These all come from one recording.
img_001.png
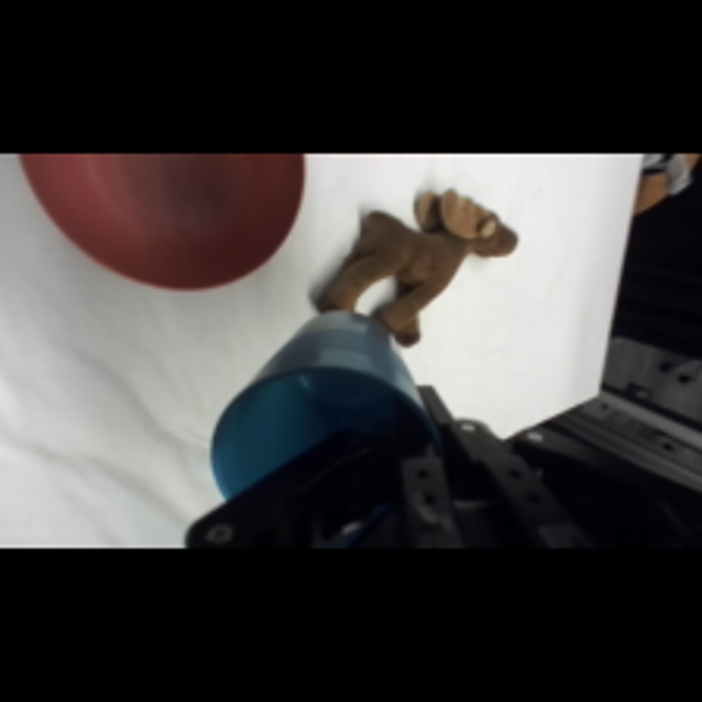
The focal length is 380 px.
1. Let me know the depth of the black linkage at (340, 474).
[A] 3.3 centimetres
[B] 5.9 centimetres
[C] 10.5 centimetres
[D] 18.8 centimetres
[C]
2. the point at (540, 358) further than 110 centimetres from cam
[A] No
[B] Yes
[A]
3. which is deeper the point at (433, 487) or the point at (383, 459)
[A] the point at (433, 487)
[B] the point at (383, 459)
[B]
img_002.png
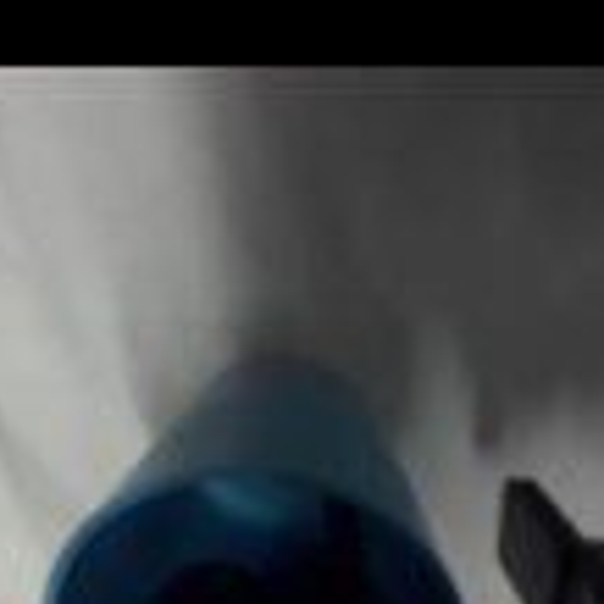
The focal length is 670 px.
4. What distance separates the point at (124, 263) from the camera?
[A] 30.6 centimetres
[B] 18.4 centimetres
[B]
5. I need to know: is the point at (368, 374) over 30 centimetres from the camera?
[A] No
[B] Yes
[A]
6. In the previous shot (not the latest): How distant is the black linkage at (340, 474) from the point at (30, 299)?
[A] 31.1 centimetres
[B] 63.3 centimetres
[A]
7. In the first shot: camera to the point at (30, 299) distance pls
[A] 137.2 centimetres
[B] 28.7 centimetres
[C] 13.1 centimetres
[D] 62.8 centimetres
[B]
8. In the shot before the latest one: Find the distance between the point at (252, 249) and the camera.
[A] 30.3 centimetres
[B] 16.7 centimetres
[A]
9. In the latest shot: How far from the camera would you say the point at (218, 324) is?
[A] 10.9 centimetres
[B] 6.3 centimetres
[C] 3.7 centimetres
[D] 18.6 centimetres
[D]
